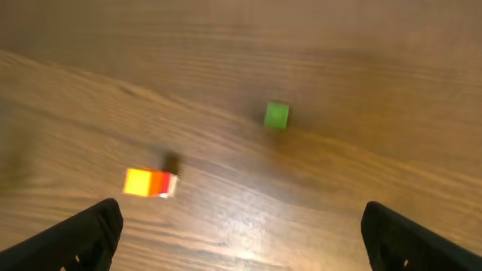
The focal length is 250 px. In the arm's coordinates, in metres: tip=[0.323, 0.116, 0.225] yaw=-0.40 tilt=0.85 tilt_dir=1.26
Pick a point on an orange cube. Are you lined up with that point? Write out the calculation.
Orange cube: at (149, 183)
Where the gripper would land if lowered vertically: (274, 202)
Error right in the picture: about -0.135 m
Error up in the picture: about 0.020 m
Picture right, in the arm's axes = (cos(yaw), sin(yaw)) = (cos(-0.40), sin(-0.40)) = (0.921, -0.389)
Picture up, in the arm's axes = (-sin(yaw), cos(yaw)) = (0.389, 0.921)
Move = error right * picture right + error up * picture up = -0.135 * (0.921, -0.389) + 0.020 * (0.389, 0.921) = (-0.117, 0.071) m
New position = tip + move = (0.323, 0.116) + (-0.117, 0.071) = (0.206, 0.187) m
Distance to move = sqrt((-0.117)^2 + 0.071^2) = 0.137 m
Lined up (within 0.02 m)? 0.137 >= 0.02, so no
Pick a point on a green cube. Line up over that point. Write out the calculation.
Green cube: at (276, 115)
Where the gripper would land if lowered vertically: (274, 202)
Error right in the picture: about 0.007 m
Error up in the picture: about 0.115 m
Picture right, in the arm's axes = (cos(yaw), sin(yaw)) = (cos(-0.40), sin(-0.40)) = (0.921, -0.389)
Picture up, in the arm's axes = (-sin(yaw), cos(yaw)) = (0.389, 0.921)
Move = error right * picture right + error up * picture up = 0.007 * (0.921, -0.389) + 0.115 * (0.389, 0.921) = (0.051, 0.103) m
New position = tip + move = (0.323, 0.116) + (0.051, 0.103) = (0.374, 0.219) m
Distance to move = sqrt(0.051^2 + 0.103^2) = 0.115 m
Lined up before the move (within 0.02 m)? 0.115 >= 0.02, so no
